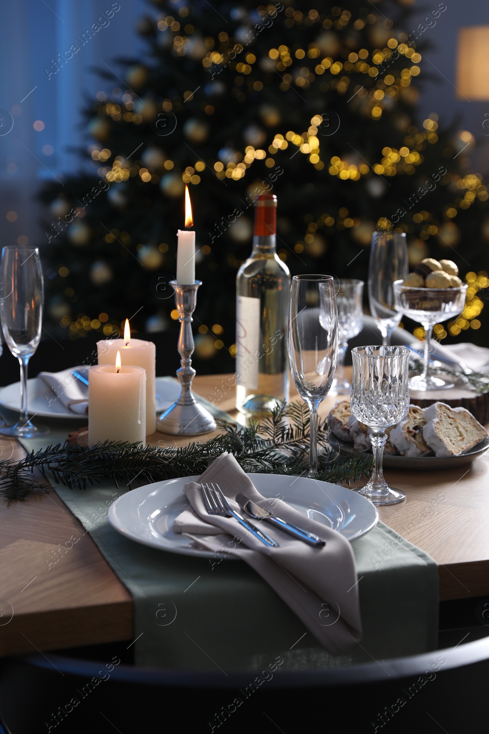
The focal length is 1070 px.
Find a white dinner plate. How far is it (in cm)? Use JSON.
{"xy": [298, 492], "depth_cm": 112.0}
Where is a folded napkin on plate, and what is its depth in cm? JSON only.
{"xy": [283, 564], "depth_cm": 94.9}
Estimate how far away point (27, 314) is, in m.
1.38
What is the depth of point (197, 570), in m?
0.98
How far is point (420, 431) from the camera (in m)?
1.25
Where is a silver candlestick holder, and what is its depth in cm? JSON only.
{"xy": [185, 404], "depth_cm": 141.6}
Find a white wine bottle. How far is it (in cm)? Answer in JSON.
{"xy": [262, 319], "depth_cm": 148.1}
